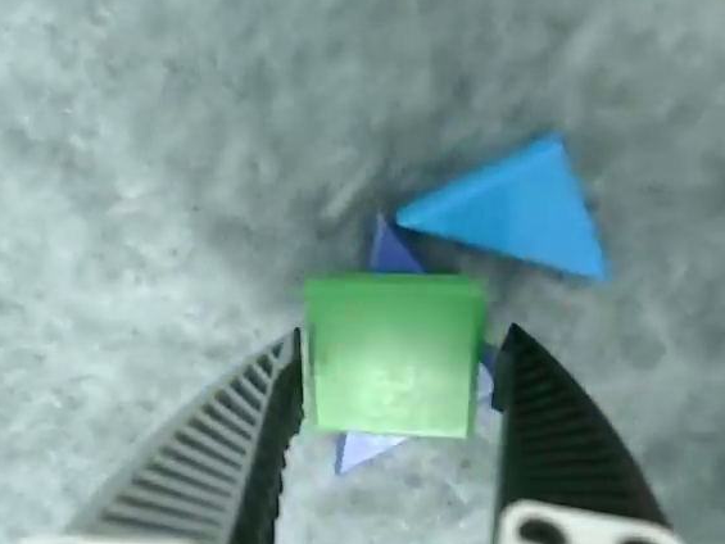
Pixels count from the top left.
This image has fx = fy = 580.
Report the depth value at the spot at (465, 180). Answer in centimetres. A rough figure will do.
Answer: Around 12 cm.
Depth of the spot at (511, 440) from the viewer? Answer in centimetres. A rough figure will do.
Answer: Estimated at 9 cm.
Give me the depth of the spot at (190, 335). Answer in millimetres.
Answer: 139 mm, roughly.
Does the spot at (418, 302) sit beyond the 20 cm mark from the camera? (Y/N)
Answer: N.
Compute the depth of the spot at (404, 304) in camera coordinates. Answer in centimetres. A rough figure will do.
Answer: 11 cm or so.
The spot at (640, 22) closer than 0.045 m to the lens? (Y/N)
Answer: N.
